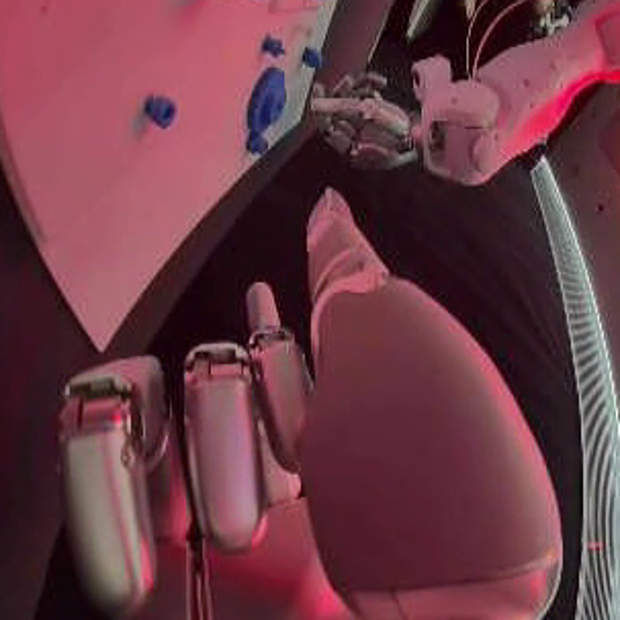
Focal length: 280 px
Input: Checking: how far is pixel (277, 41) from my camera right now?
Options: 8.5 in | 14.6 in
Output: 8.5 in
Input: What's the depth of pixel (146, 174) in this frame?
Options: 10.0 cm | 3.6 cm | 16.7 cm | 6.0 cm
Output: 16.7 cm
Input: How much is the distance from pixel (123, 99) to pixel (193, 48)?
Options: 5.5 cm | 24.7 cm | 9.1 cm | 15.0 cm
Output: 5.5 cm
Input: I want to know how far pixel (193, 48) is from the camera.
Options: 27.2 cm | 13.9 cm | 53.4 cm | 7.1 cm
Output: 13.9 cm
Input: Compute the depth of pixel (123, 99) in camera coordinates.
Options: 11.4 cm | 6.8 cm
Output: 11.4 cm
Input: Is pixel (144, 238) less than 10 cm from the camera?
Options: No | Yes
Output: No
